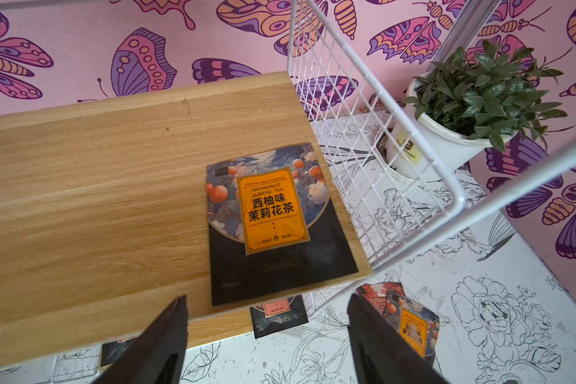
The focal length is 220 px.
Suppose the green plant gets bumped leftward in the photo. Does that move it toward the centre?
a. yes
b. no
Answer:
a
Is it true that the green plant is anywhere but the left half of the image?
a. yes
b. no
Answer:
a
